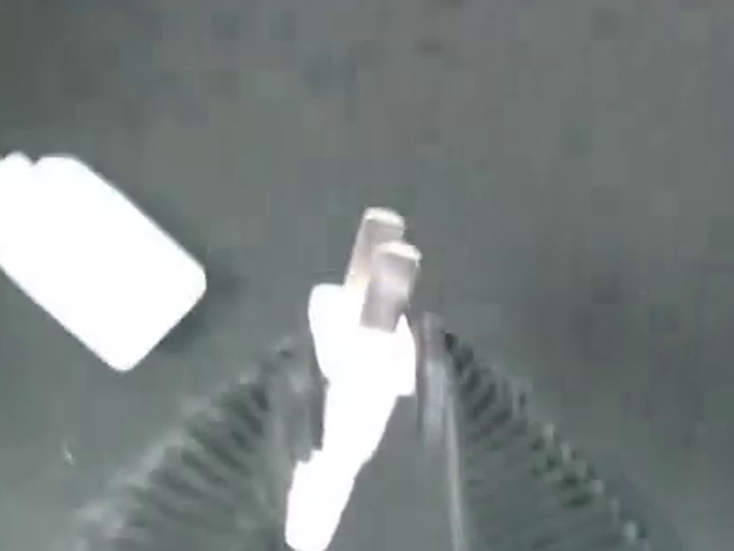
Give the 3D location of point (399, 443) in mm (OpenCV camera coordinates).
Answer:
(10, 49, 244)

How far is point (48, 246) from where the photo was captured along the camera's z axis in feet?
0.675

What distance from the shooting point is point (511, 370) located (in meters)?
0.245

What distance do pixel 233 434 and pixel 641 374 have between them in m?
0.180

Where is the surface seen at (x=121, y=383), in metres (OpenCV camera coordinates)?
(-0.066, 0.029, 0.230)

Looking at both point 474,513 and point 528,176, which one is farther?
point 528,176

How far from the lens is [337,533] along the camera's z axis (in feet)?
0.818

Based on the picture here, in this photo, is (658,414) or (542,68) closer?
(542,68)

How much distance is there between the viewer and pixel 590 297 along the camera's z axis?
24.3 cm

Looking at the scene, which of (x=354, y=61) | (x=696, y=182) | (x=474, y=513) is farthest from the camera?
(x=696, y=182)

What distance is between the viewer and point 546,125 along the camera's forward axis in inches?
9.02

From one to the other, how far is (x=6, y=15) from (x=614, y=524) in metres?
0.187

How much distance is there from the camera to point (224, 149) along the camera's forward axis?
0.719 feet

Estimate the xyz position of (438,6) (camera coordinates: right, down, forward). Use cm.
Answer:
(1.9, -7.2, 21.8)

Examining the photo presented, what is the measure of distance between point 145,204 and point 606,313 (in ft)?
0.443

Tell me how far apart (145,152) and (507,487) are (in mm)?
154

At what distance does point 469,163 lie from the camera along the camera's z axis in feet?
0.750

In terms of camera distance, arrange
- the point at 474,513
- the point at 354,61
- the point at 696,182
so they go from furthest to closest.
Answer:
1. the point at 696,182
2. the point at 354,61
3. the point at 474,513

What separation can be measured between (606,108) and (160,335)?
137mm

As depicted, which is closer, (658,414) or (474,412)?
(474,412)

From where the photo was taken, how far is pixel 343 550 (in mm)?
251

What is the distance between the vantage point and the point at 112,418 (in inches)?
9.14

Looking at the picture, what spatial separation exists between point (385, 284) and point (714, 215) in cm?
15.9
